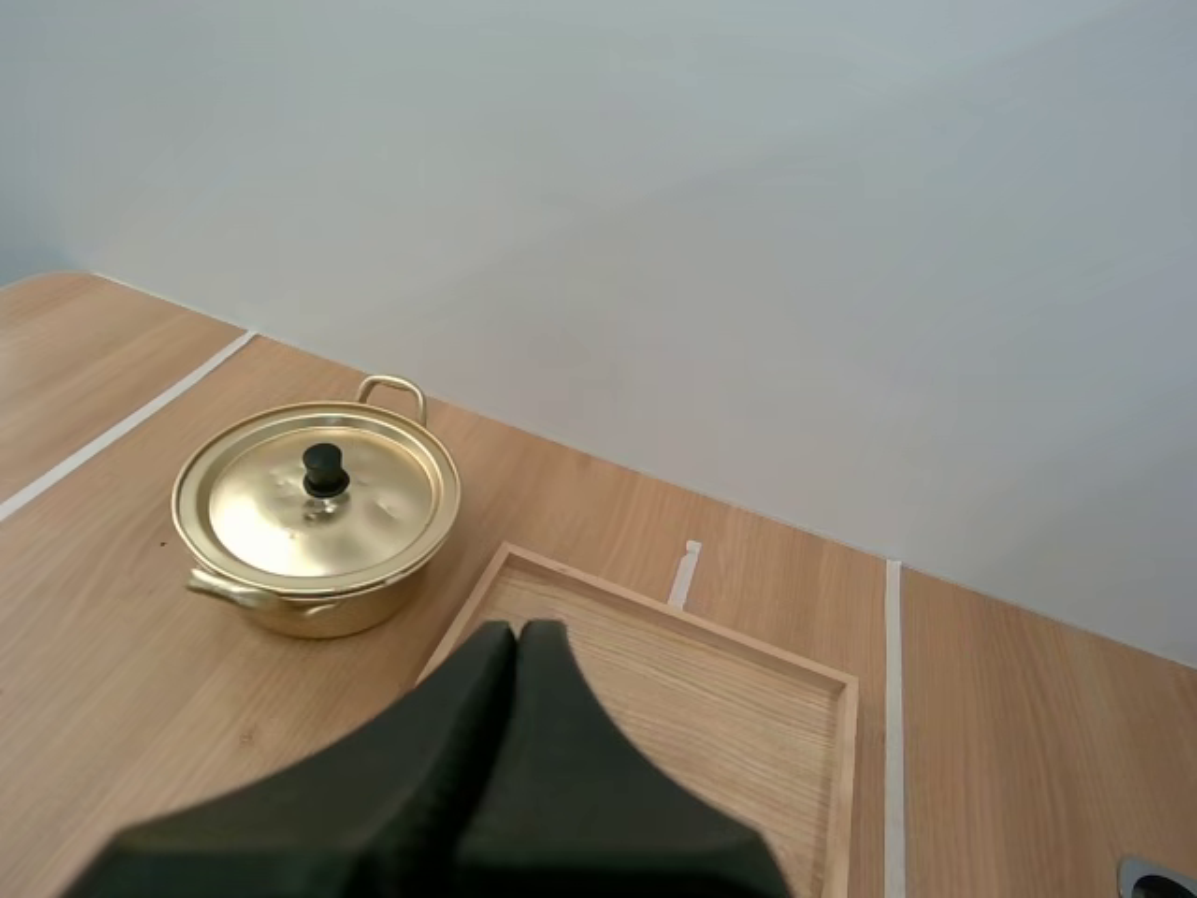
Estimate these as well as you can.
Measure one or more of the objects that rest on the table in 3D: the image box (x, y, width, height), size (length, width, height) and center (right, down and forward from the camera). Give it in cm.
- gold pot with lid: [172, 376, 290, 262]; [16.2, 16.2, 9.8]; [-17.4, 4.3, 46.4] cm

